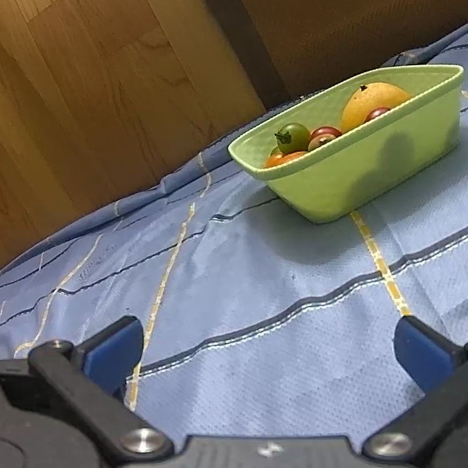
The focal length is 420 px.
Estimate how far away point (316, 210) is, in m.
0.26
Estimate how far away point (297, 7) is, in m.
0.47
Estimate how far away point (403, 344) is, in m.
0.12
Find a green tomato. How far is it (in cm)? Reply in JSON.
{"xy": [293, 139], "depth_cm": 31.5}
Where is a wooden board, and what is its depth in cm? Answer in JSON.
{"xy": [56, 62], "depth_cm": 50.2}
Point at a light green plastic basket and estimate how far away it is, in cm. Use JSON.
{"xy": [325, 184], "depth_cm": 24.6}
